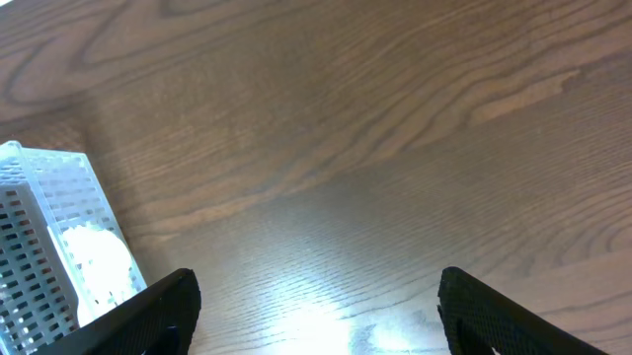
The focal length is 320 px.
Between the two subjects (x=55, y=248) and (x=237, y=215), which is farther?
(x=55, y=248)

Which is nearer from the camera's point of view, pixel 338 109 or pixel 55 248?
pixel 338 109

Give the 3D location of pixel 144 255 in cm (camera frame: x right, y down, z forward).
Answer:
(-21.5, 10.2, 40.6)

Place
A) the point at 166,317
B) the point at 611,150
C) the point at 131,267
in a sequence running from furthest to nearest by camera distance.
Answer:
the point at 131,267 → the point at 611,150 → the point at 166,317

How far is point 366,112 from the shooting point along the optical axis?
36.2cm

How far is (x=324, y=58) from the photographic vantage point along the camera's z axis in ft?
1.19

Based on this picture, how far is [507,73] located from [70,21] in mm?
520

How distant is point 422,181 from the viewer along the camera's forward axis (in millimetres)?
360

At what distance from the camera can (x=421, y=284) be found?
1.208 feet

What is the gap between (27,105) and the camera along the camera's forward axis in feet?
1.35

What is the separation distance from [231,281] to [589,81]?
0.46 metres

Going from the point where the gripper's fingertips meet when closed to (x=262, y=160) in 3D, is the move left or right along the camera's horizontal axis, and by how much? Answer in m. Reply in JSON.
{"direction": "left", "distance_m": 0.060}

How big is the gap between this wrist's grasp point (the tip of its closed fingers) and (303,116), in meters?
0.29

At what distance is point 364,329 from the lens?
380mm

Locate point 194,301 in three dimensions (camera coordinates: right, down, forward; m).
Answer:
(-0.035, 0.037, 0.093)

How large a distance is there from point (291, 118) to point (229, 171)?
0.321 feet

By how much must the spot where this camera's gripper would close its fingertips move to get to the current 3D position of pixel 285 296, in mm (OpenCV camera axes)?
(-33, 111, 294)

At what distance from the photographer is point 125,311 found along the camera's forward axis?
66mm

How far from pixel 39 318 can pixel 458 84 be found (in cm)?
55.4

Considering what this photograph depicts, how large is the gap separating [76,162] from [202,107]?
0.545 feet

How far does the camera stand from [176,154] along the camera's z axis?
39.2 centimetres

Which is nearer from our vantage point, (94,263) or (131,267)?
(94,263)

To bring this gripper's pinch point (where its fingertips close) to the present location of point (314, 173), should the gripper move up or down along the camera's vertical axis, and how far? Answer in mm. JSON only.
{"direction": "up", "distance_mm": 38}

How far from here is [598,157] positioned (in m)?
0.34

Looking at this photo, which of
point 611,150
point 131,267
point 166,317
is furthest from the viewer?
point 131,267

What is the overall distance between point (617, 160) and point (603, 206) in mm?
51

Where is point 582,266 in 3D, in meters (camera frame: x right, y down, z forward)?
(0.293, 0.099, 0.346)
